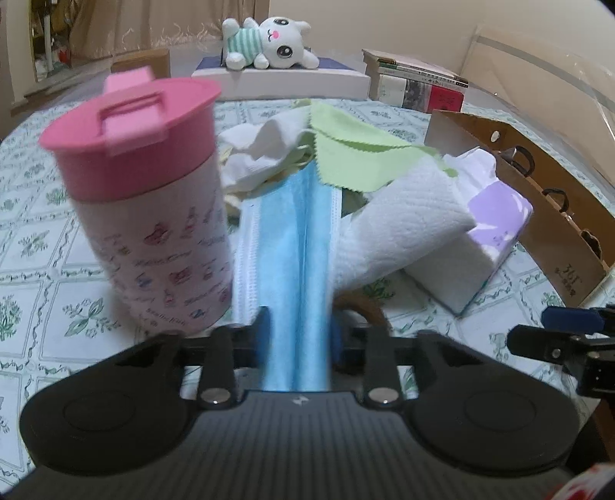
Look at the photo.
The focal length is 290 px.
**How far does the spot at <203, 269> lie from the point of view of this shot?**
14.6cm

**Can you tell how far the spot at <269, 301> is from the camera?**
17.3cm

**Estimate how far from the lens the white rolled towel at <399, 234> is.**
15.8cm

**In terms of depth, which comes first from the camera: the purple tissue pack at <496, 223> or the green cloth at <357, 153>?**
the purple tissue pack

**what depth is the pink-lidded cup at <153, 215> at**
10.7cm

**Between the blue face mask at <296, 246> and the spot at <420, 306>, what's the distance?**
10.0cm

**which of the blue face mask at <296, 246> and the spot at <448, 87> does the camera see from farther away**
the spot at <448, 87>

